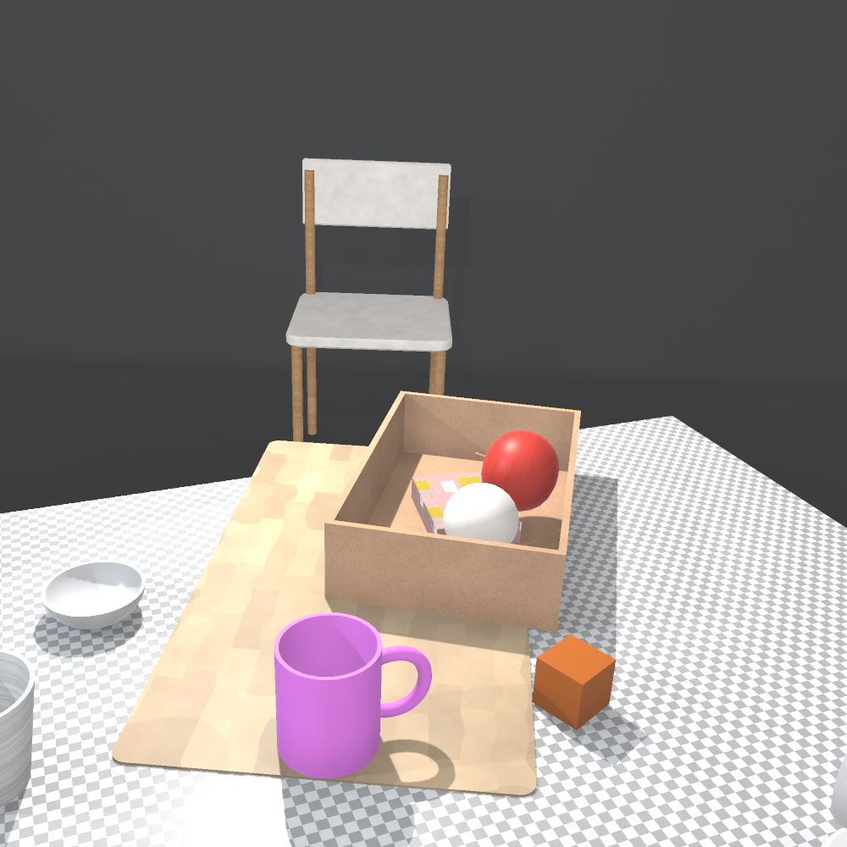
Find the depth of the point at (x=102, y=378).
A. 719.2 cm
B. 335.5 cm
B.
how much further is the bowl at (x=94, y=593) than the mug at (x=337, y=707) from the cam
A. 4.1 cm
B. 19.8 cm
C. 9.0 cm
B.
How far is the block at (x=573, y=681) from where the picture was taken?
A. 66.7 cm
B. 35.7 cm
A.
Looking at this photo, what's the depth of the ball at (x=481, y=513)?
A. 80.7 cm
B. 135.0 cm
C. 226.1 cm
A.
